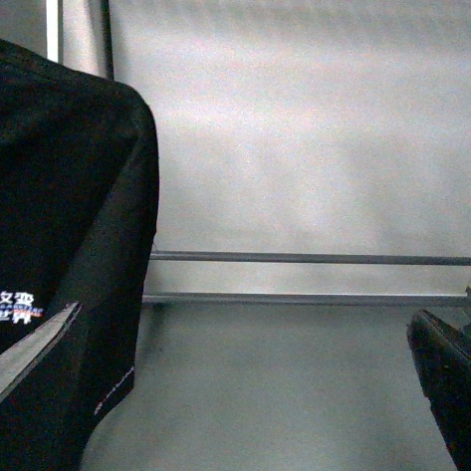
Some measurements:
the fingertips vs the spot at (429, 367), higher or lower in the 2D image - Higher.
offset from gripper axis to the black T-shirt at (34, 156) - Left: 13.5 centimetres, down: 2.1 centimetres.
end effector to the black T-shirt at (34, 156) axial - 20.0 centimetres.
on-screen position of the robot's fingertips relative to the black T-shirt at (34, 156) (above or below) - Below.
